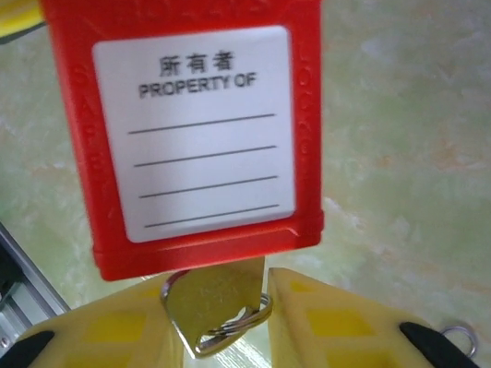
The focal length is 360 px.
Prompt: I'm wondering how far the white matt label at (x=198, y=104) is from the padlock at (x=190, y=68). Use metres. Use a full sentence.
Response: distance from the padlock at (x=190, y=68) to the white matt label at (x=198, y=104) is roughly 0.005 metres

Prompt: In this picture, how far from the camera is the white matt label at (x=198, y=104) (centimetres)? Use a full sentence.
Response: Relative to the camera, the white matt label at (x=198, y=104) sits at a depth of 5.0 centimetres.

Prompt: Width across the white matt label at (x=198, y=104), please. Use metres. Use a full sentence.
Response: The breadth of the white matt label at (x=198, y=104) is about 0.026 metres.

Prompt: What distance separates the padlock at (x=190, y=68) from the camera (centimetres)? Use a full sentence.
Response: The camera is separated from the padlock at (x=190, y=68) by 4.8 centimetres.

